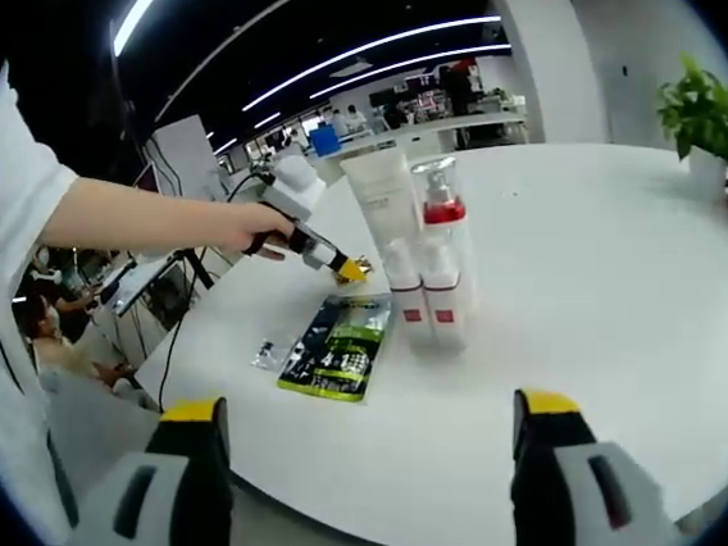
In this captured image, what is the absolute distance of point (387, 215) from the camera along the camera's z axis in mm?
241

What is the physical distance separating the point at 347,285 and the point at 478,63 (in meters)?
5.681

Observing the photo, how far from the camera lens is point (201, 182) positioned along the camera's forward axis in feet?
12.142

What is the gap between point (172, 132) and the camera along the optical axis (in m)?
3.252

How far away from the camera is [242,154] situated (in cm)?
496.2

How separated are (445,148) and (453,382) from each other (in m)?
2.516

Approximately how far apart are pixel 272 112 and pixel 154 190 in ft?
17.921

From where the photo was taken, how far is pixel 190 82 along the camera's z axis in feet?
8.522

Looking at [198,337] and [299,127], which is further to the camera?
[299,127]

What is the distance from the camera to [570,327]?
20.6cm

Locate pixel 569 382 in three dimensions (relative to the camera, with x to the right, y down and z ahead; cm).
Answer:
(17.4, 9.2, 16.5)

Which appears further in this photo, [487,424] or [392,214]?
[392,214]

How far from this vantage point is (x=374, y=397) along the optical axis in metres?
0.232

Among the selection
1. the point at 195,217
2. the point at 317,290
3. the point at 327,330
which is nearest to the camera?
the point at 195,217

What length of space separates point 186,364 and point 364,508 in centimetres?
38.3

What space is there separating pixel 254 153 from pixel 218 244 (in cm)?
572.2

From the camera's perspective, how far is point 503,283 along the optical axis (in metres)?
0.297

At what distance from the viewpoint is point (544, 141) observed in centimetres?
192.8

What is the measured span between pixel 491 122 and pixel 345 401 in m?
2.527

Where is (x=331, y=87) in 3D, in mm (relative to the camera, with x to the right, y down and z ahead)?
(-703, -3889, 4652)

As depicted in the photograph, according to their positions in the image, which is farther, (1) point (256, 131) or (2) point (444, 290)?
(1) point (256, 131)

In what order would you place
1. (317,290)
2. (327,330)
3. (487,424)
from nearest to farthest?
1. (487,424)
2. (327,330)
3. (317,290)

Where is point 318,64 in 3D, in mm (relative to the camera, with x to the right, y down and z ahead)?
(-835, -3744, 3718)
